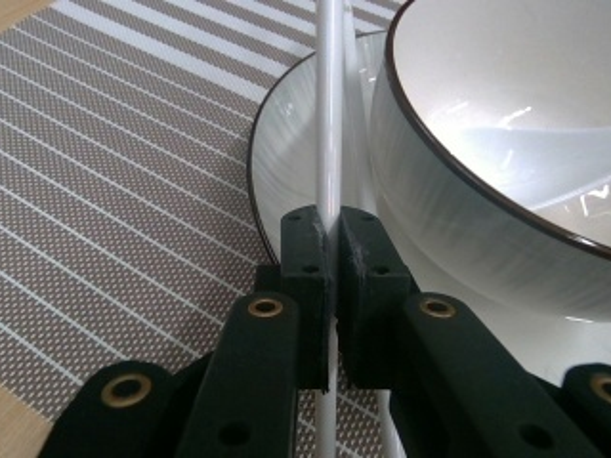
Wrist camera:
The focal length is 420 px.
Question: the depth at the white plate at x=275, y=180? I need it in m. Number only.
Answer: 0.147

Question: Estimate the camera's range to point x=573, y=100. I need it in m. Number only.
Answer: 0.149

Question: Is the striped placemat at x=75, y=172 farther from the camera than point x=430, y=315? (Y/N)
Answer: Y

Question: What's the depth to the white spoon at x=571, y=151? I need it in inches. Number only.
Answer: 5.3

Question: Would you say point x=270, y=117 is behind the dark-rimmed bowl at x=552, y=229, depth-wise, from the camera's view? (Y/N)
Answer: Y

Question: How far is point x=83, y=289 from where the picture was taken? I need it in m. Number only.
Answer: 0.139

